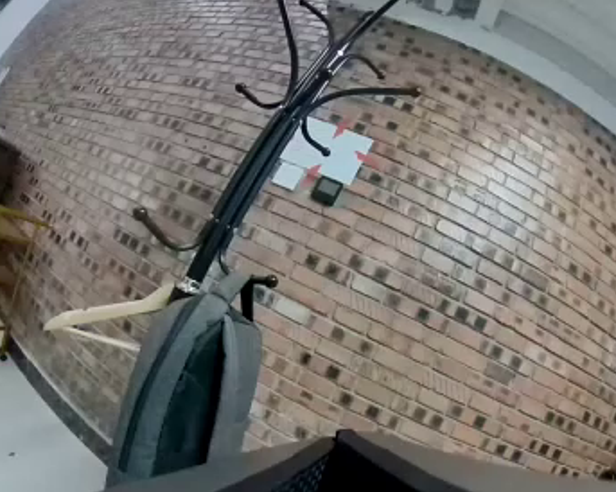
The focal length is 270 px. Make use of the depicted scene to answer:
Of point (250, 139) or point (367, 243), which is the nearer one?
point (367, 243)

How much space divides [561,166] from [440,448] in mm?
1193

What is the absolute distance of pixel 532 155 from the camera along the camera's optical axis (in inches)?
34.88

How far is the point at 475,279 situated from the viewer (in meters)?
0.792

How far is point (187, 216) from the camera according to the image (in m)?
1.003

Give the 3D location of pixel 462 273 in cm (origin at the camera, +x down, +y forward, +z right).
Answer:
(7.5, 80.3, 50.2)

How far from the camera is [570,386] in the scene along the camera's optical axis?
62.9 cm

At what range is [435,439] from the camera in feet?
2.179

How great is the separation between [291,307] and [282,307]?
3.0 cm

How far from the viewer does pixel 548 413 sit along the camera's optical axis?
61.6 centimetres

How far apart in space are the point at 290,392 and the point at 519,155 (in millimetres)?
1227

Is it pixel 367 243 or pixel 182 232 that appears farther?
pixel 182 232

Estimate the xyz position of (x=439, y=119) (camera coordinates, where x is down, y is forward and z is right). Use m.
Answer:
(-0.509, 0.973, 0.490)

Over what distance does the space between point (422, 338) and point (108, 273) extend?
1.224 m

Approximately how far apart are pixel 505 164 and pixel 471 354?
72.1 cm

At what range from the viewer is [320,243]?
2.949ft

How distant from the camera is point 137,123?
119.4cm

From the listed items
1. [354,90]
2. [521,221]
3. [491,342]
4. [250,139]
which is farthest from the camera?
[250,139]

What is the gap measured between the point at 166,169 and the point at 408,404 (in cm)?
127.0

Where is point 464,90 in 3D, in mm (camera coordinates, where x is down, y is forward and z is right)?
(-680, 1000, 627)

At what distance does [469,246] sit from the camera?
824 millimetres

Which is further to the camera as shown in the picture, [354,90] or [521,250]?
[521,250]

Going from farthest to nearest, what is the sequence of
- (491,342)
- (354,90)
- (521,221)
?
(521,221) > (491,342) > (354,90)
